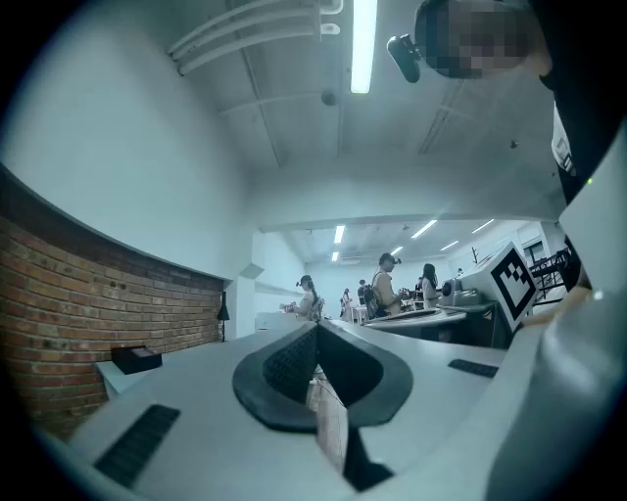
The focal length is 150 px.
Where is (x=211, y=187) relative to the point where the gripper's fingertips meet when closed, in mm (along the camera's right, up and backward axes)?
(-1049, 656, -1141)

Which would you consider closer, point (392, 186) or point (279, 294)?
point (392, 186)

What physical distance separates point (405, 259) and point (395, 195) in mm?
4277

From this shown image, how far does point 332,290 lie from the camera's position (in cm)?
525.9

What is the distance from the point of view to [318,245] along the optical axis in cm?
506.6

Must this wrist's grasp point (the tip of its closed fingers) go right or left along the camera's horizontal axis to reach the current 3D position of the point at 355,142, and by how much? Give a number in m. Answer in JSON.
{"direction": "right", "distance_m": 0.644}

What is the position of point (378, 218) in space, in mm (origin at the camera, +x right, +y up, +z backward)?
(857, 386, -1885)

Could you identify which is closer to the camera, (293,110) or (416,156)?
(293,110)

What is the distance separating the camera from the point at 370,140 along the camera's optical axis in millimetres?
2020

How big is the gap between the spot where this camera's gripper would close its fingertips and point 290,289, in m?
4.293

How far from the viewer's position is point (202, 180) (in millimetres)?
1117

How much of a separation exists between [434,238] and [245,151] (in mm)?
5845

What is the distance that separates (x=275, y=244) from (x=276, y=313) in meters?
1.634

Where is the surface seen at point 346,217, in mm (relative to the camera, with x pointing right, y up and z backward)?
(402, 380, -1852)

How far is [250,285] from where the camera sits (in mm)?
1853

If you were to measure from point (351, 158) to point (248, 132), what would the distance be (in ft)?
5.222

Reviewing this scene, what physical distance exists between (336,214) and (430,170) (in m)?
1.946

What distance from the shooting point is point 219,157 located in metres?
1.346

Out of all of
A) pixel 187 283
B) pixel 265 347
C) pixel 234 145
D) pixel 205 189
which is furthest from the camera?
pixel 234 145

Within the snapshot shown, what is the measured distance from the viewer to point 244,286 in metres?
1.709

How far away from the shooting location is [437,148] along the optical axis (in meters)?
1.962

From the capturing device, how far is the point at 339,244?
4.932 metres

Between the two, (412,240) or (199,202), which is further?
(412,240)

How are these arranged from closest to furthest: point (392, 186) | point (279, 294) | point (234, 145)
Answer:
point (234, 145), point (392, 186), point (279, 294)

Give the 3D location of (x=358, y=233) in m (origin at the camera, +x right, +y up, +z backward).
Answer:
(1.312, 0.423, -4.389)

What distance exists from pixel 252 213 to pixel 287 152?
3.802 ft

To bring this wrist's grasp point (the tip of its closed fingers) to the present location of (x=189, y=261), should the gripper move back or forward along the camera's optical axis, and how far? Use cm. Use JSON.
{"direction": "forward", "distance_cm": 86.2}
